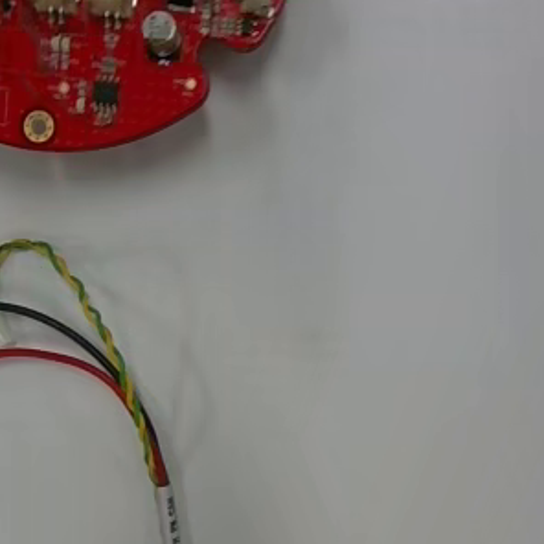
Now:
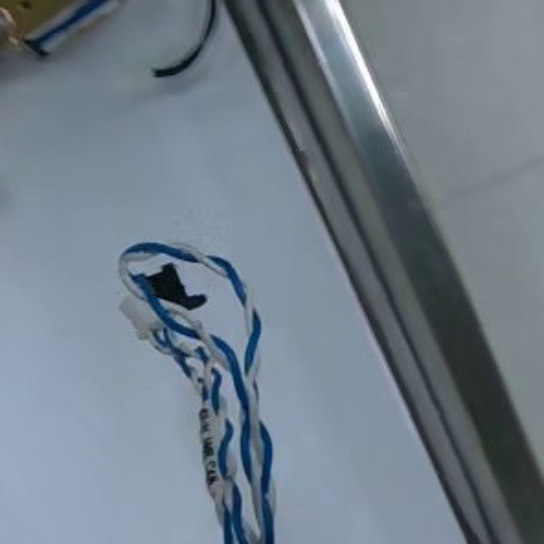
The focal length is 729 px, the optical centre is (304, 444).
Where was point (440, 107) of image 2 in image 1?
out of view
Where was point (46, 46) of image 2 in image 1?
out of view
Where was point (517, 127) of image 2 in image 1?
out of view
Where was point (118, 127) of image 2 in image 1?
out of view
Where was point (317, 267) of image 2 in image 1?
out of view
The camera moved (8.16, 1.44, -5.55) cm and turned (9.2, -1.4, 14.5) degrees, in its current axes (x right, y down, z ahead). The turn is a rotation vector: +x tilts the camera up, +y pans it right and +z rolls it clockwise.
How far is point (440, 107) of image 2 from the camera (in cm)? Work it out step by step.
Match in image 1: out of view, so can't triangulate
Depth by eye ≈ 20.7 cm
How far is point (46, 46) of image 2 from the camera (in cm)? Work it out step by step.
Match in image 1: out of view, so can't triangulate
Depth by eye ≈ 20.2 cm
